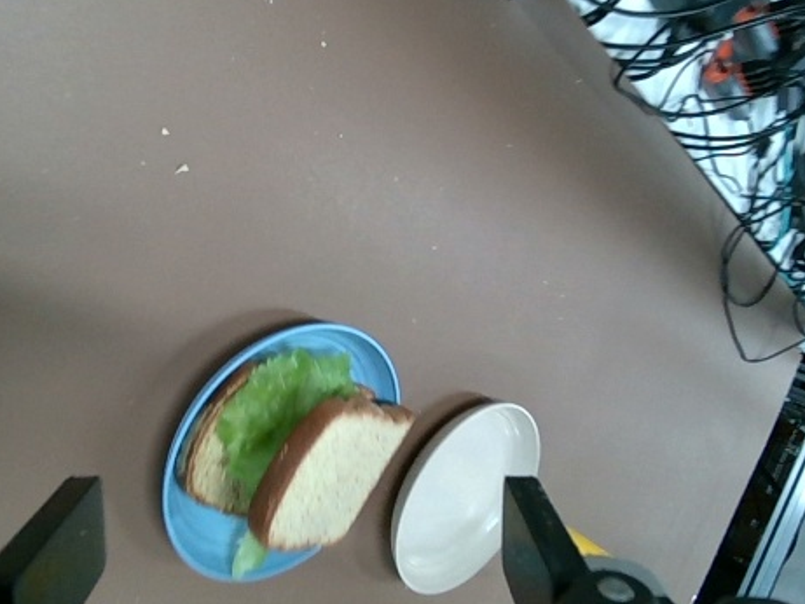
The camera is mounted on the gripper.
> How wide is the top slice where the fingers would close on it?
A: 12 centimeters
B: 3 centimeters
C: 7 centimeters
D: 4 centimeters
A
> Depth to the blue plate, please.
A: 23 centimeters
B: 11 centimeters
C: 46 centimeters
C
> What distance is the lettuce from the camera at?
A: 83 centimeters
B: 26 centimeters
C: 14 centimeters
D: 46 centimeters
D
